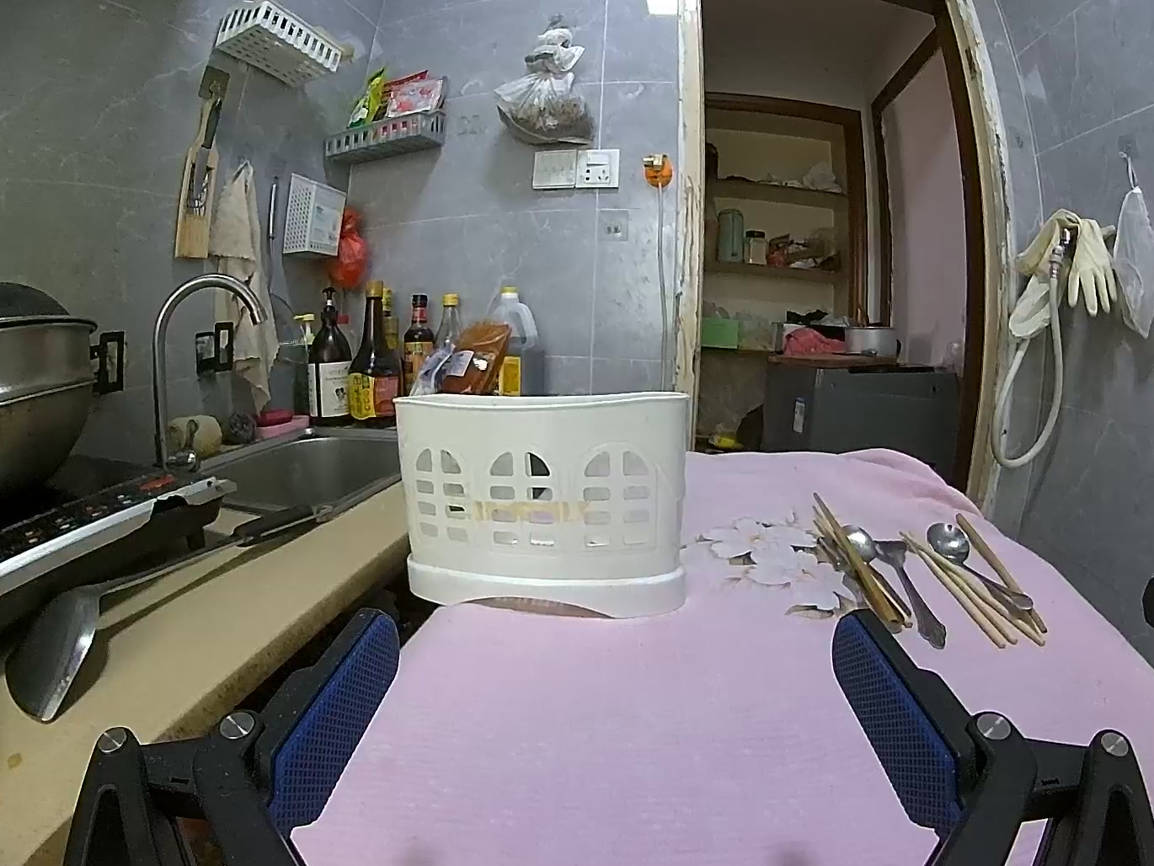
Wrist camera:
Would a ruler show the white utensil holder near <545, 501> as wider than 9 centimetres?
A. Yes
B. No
A.
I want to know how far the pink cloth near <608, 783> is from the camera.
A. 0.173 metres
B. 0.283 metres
A.
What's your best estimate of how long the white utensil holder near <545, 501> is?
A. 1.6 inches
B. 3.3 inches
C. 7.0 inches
C.
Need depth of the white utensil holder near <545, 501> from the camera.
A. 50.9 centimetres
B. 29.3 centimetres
B.
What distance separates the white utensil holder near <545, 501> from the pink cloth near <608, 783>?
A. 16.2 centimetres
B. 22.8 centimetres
A.
